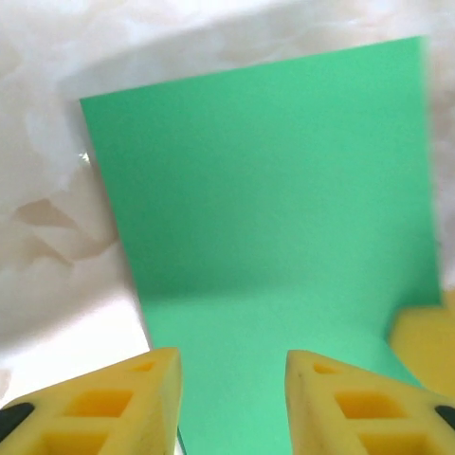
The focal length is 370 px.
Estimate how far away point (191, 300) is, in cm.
11.3
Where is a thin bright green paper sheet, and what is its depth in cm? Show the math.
Location: (268, 185)
Edges: (136, 284), (432, 230)
Size in the image = √((432 - 136)² + (284 - 230)²) = 301 px
True size ≈ 9.2 cm
Depth = focal length × true size / size in the image = 370 × 9.2 / 301 = 11.3 cm
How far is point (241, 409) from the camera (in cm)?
12.4
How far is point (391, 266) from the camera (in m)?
0.116
